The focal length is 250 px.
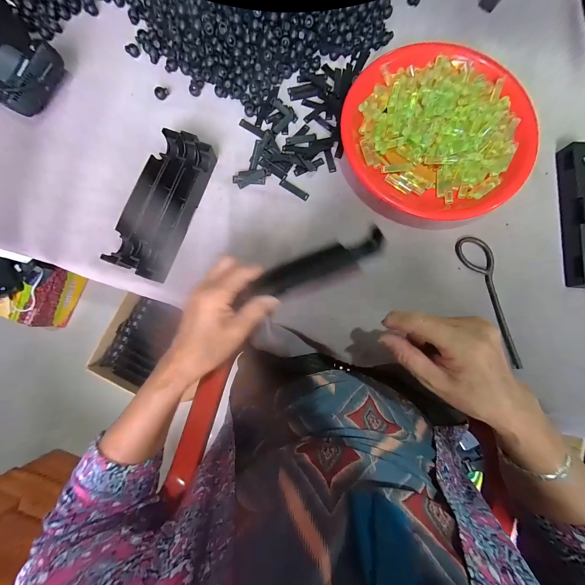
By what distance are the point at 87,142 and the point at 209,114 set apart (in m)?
0.188

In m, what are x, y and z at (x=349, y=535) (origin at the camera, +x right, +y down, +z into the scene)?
(0.042, 0.178, 0.180)

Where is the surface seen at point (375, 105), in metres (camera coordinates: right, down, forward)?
(0.118, -0.265, 0.348)

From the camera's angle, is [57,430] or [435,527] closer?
[435,527]

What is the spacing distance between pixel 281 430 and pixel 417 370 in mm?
181

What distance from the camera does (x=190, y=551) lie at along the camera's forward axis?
0.190 metres

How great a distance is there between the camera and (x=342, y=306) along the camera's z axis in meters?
0.319

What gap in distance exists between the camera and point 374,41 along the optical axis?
1.219 feet

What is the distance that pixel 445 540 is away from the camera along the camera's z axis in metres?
0.194

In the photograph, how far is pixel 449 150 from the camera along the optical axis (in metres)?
0.336

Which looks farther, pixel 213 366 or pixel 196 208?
pixel 196 208

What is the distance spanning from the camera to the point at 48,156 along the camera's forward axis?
1.193 ft

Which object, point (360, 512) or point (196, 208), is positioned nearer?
point (360, 512)

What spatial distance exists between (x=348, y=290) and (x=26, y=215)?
46.6cm

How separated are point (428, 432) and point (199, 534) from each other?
0.288 m

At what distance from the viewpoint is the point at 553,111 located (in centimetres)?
37.3

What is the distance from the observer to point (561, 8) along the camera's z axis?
38.1cm

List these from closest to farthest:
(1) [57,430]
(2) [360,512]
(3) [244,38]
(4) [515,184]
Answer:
(2) [360,512]
(4) [515,184]
(3) [244,38]
(1) [57,430]

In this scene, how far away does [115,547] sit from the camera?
20.7 centimetres

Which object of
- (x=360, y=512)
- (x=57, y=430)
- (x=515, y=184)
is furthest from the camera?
(x=57, y=430)

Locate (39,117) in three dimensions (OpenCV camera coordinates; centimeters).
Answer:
(-38.0, -26.2, 36.8)

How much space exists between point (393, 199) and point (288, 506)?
36.8 centimetres

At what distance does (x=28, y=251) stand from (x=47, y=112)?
0.214 m
